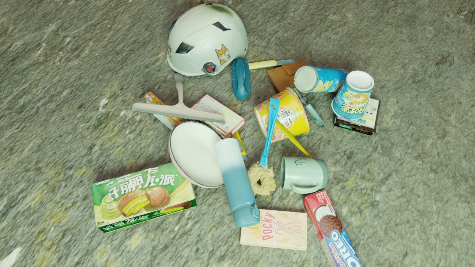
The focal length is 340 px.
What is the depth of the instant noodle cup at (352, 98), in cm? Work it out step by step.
Edges: (360, 70), (344, 120)
Actual size across the view ≈ 13.8 cm
Size in pixels = √((360 - 344)² + (120 - 70)²) = 52 px
Depth = focal length × actual size / size in pixels = 340 × 13.8 / 52 = 90.2 cm
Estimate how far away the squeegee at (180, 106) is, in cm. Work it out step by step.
Edges: (132, 106), (225, 119)
Actual size across the view ≈ 27.1 cm
Size in pixels = √((225 - 132)² + (119 - 106)²) = 94 px
Depth = focal length × actual size / size in pixels = 340 × 27.1 / 94 = 98.0 cm
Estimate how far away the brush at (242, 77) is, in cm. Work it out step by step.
Edges: (240, 57), (242, 101)
Actual size across the view ≈ 13.2 cm
Size in pixels = √((242 - 240)² + (101 - 57)²) = 44 px
Depth = focal length × actual size / size in pixels = 340 × 13.2 / 44 = 102.0 cm
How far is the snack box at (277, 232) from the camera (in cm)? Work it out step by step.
Edges: (241, 227), (307, 233)
Actual size across the view ≈ 15.9 cm
Size in pixels = √((307 - 241)² + (233 - 227)²) = 66 px
Depth = focal length × actual size / size in pixels = 340 × 15.9 / 66 = 81.9 cm
